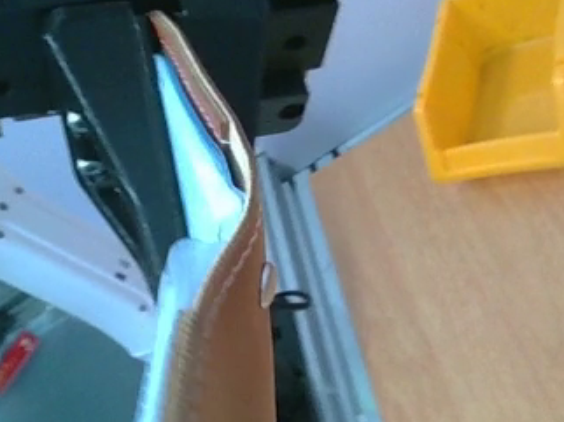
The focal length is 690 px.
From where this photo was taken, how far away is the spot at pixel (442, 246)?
0.600 meters

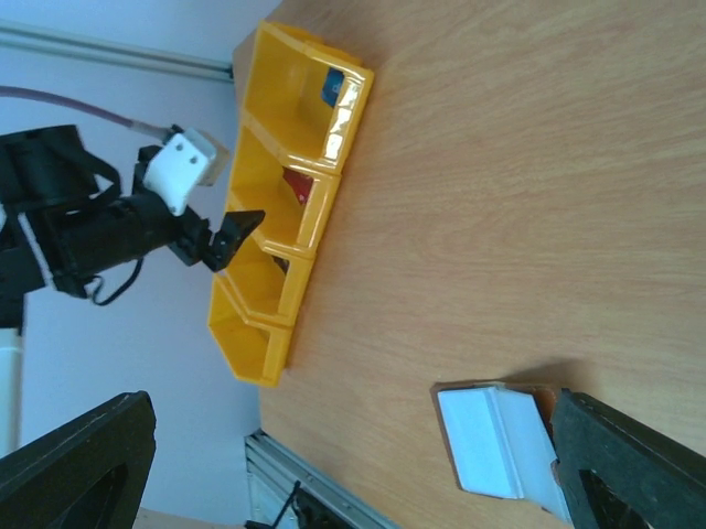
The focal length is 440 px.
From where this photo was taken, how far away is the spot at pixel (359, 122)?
0.506 meters

